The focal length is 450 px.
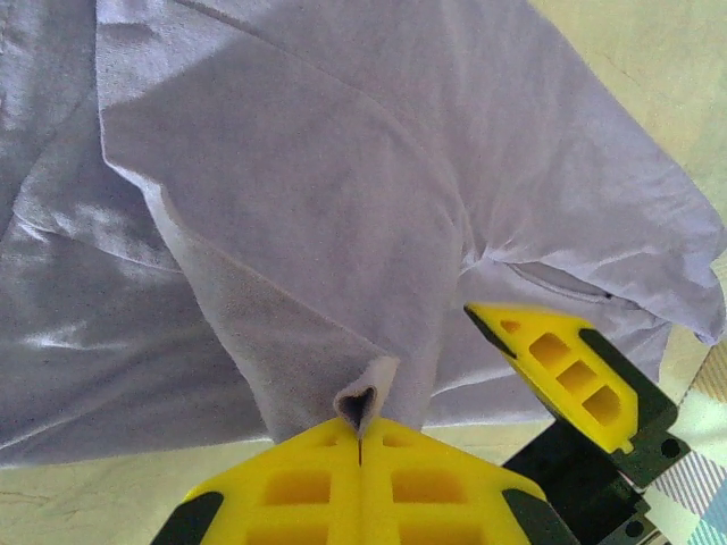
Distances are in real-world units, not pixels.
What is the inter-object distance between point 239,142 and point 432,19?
0.10 metres

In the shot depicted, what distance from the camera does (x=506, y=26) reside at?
0.723 ft

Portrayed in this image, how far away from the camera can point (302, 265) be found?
18.3cm

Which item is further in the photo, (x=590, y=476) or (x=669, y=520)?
(x=669, y=520)

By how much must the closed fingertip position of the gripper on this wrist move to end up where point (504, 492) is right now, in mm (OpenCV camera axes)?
(20, -4, -30)

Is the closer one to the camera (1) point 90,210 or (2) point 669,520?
(1) point 90,210

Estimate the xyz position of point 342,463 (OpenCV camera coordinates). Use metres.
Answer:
(-0.002, 0.030, 0.071)

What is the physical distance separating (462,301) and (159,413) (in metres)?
0.18

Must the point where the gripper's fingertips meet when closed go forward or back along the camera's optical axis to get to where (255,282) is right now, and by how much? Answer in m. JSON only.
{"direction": "forward", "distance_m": 0.046}

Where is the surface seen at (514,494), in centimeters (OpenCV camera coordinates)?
(2.2, 3.1, 6.2)

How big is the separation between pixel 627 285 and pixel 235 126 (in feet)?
1.16

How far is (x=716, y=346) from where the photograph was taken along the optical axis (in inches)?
27.60

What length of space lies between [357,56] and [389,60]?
0.02m

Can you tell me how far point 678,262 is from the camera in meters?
0.41

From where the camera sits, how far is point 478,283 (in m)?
0.28

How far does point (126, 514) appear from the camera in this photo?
0.20 metres

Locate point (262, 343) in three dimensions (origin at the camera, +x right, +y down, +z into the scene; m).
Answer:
(-0.029, 0.021, 0.135)

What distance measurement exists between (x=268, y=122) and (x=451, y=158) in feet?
0.32

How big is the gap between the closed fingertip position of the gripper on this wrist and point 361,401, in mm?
8

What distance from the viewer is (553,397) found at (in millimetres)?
147

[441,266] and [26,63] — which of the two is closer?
[26,63]

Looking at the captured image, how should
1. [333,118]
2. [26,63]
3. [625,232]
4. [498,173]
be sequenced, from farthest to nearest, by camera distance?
1. [625,232]
2. [498,173]
3. [333,118]
4. [26,63]

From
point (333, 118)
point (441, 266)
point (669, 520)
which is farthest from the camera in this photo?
point (669, 520)

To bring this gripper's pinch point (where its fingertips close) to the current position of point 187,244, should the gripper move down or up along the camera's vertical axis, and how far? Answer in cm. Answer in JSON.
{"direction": "up", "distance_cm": 4.4}

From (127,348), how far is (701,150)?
478 millimetres

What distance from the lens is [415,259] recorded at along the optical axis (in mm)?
213

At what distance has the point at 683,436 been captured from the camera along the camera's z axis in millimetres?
711
